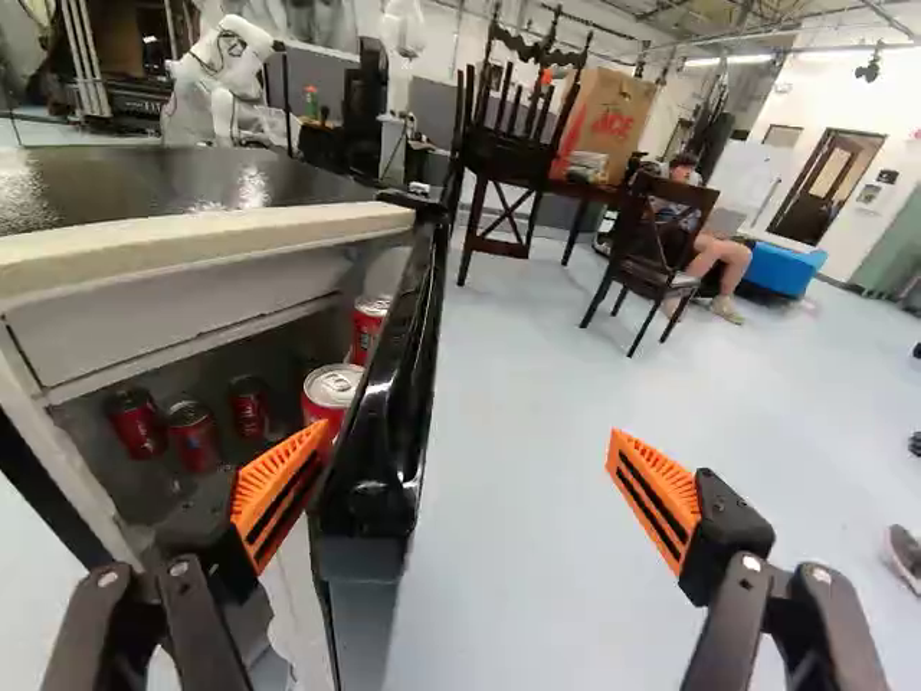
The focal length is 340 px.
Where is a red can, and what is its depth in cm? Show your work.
Position in the image: (133, 413)
Edges: (121, 390), (153, 455)
Apparent size = √((153 − 121)² + (455 − 390)²) = 72 px
Physical size ≈ 10.2 cm
Depth = focal length × physical size / apparent size = 340 × 10.2 / 72 = 48.2 cm
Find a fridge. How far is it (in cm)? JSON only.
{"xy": [135, 310], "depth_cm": 31.8}
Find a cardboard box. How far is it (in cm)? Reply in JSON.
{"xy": [612, 107], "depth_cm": 217.6}
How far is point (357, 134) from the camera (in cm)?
228.0
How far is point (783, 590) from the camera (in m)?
0.10
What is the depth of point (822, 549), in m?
1.11
